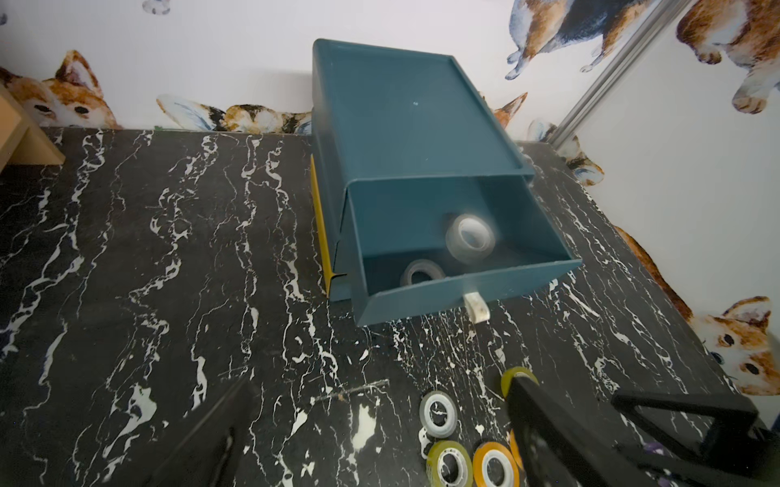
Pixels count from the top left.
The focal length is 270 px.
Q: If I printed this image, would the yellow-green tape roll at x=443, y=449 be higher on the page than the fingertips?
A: No.
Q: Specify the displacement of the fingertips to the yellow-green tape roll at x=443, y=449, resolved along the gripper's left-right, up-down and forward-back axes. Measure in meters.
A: 0.069m right, 0.251m down and 0.112m forward, relative to the hand.
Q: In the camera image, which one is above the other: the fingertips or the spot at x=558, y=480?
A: In the camera image, the fingertips are above the spot at x=558, y=480.
